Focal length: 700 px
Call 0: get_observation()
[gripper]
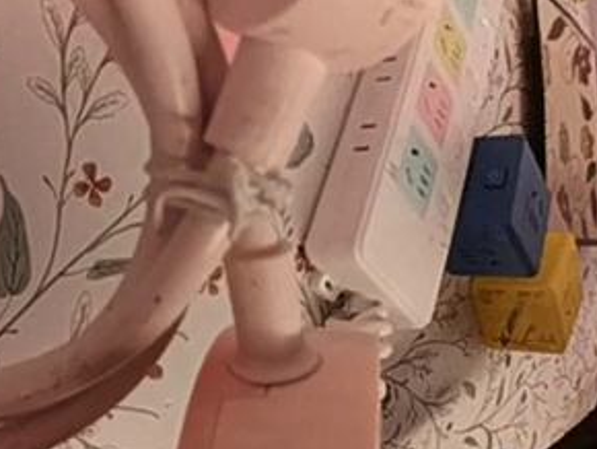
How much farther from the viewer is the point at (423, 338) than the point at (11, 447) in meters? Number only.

0.294

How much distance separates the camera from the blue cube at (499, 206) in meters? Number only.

0.356

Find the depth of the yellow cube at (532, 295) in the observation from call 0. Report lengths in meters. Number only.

0.423

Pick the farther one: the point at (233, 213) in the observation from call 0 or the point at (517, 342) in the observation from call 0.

point at (517, 342) in the observation from call 0

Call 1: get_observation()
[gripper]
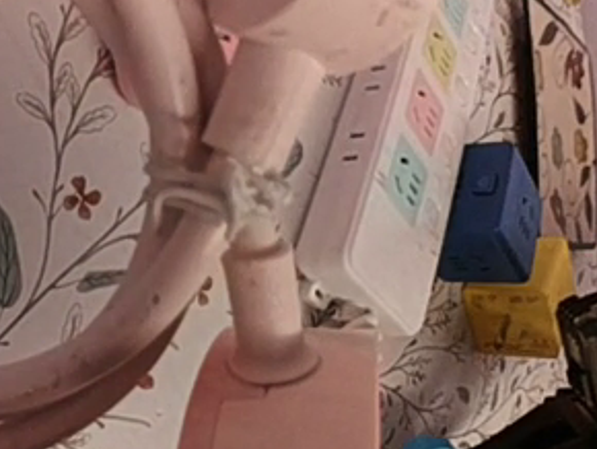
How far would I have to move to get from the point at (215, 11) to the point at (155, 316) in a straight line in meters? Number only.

0.040

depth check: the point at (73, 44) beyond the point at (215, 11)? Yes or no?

yes

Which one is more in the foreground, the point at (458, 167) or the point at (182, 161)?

point at (182, 161)

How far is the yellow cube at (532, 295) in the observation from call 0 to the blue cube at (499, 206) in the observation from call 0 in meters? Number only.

0.096

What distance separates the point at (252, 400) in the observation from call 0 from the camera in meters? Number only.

0.094

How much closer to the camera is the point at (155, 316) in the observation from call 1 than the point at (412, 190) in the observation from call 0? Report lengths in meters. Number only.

0.233

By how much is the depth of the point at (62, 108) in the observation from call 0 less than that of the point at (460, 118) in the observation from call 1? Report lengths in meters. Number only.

0.173

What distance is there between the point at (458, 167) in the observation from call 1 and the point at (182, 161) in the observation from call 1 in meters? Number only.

0.311

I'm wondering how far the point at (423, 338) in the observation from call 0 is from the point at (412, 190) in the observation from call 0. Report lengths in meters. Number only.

0.111

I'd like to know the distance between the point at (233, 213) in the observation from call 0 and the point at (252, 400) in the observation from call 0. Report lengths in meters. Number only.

0.027

